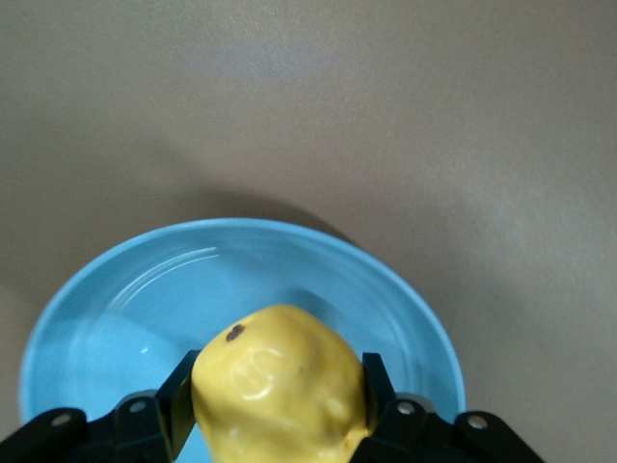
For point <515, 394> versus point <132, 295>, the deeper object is point <515, 394>.
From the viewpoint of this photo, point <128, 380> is 17.9 cm away.
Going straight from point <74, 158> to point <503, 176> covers 18.9 cm.
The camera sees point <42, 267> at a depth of 17.5 cm.
